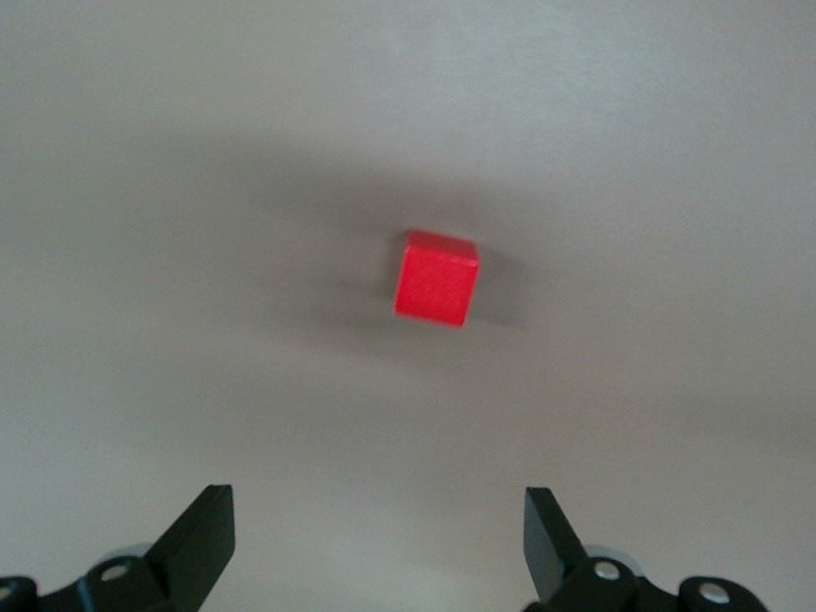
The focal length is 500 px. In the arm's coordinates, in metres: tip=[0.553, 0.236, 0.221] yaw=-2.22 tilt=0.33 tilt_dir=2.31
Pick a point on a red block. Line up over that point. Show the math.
Red block: at (440, 264)
Spot straight below the gripper: (412, 300)
Gap right in the picture ≈ 0.018 m
Gap up in the picture ≈ 0.024 m
Picture right, in the arm's axes = (cos(yaw), sin(yaw)) = (cos(-2.22), sin(-2.22)) = (-0.605, -0.797)
Picture up, in the arm's axes = (-sin(yaw), cos(yaw)) = (0.797, -0.605)
Move = gap right × picture right + gap up × picture up = 0.018 × (-0.605, -0.797) + 0.024 × (0.797, -0.605) = (0.008, -0.029) m
New position = tip + move = (0.553, 0.236) + (0.008, -0.029) = (0.561, 0.207) m
Length of the move = √(0.008² + (-0.029)²) = 0.030 m
Lined up already (within 0.02 m)? 0.030 ≥ 0.02, so no
